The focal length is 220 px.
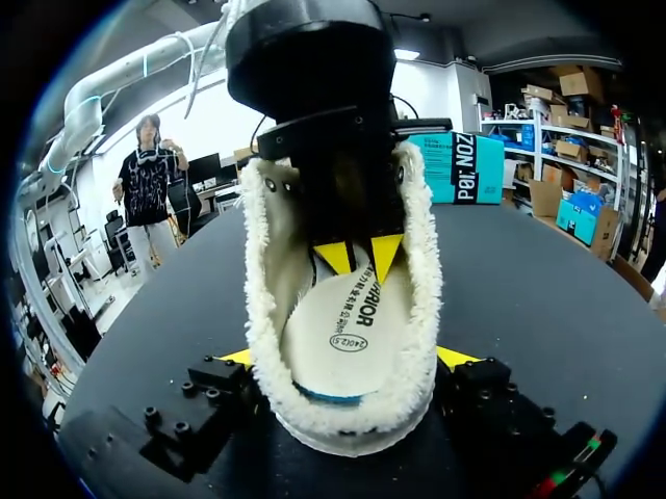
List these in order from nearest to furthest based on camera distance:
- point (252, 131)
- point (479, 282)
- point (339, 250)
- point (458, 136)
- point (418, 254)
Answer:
point (418, 254), point (339, 250), point (479, 282), point (458, 136), point (252, 131)

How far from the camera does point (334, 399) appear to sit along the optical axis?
2.70 inches

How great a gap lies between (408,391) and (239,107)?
3.42 meters

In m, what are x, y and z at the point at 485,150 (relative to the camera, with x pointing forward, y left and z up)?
(0.327, -0.275, 0.230)

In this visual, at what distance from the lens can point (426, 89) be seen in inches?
93.21

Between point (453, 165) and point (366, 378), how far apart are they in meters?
0.40

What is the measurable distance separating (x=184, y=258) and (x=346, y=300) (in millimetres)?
294

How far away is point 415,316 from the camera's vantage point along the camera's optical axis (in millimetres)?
76

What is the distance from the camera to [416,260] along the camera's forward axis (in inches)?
3.57

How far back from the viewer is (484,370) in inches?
2.42

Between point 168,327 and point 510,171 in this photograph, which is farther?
point 510,171

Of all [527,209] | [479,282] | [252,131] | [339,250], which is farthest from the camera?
[252,131]

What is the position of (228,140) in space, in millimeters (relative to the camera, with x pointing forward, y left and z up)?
(2352, 1662, 1742)

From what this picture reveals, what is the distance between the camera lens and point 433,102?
247.1cm

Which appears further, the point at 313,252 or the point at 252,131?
the point at 252,131

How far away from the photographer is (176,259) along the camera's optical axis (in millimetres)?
271

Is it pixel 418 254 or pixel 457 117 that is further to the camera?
pixel 457 117

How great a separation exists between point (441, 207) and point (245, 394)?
0.40 meters

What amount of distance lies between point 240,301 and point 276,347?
0.12 metres

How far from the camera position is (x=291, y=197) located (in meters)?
0.13

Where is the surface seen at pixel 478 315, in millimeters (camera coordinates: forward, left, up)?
(131, -92, -35)

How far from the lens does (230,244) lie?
29.4 cm

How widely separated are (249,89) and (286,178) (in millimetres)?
68
